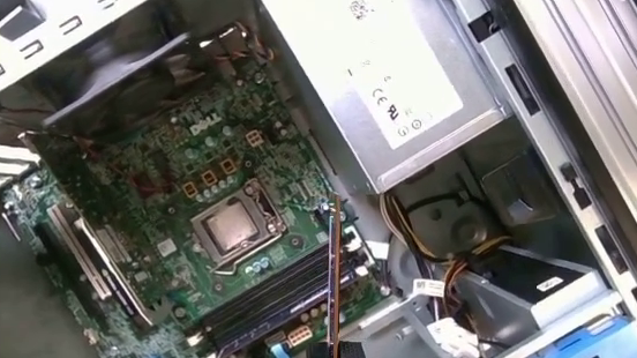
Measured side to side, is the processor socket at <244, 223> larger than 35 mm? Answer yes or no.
yes
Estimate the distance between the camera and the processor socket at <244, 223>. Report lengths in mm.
375 mm
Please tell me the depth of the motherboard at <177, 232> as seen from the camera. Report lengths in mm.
381 mm
